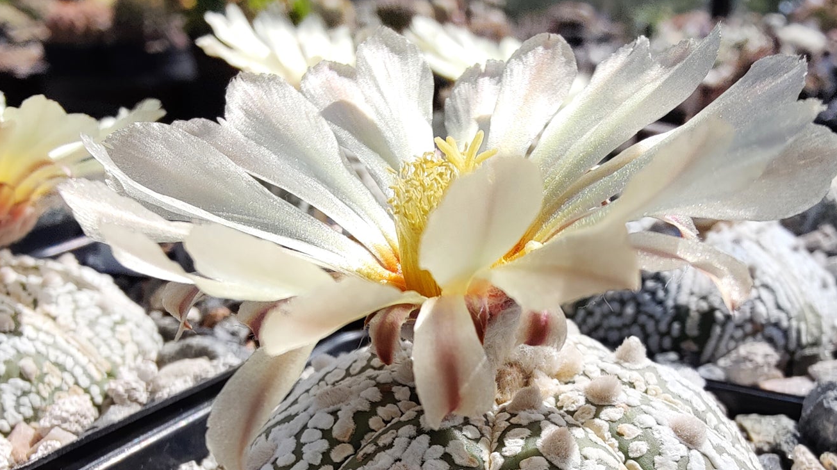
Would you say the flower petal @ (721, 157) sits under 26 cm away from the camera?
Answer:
yes
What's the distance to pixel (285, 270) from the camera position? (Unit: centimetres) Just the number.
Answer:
13.4
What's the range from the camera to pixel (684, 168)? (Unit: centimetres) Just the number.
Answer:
12.9
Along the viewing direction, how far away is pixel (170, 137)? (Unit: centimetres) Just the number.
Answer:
15.1
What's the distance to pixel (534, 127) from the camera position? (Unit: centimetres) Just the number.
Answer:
16.6
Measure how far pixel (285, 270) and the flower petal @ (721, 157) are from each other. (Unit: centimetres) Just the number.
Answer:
4.0
